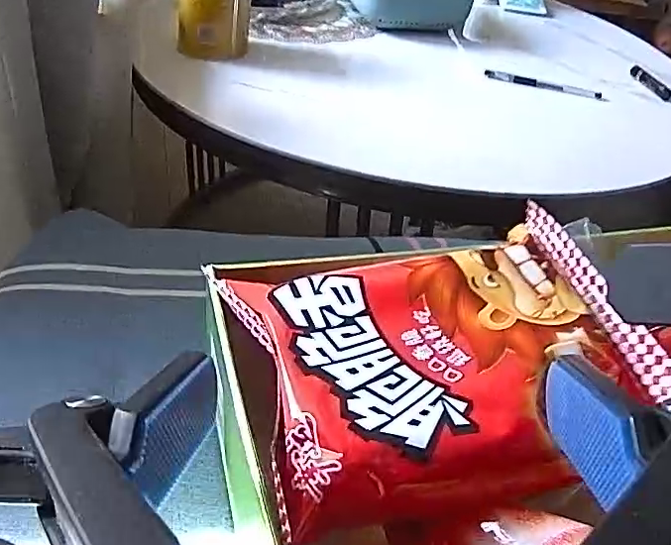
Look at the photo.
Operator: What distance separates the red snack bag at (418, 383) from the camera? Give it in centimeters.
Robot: 17.6 centimeters
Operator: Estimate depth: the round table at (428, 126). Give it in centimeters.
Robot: 70.5 centimeters
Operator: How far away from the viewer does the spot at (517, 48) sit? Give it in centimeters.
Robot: 92.8 centimeters
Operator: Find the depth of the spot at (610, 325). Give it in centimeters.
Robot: 19.2 centimeters
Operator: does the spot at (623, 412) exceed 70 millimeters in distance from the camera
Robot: Yes
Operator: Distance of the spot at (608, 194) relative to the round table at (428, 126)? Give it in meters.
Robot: 0.185 meters
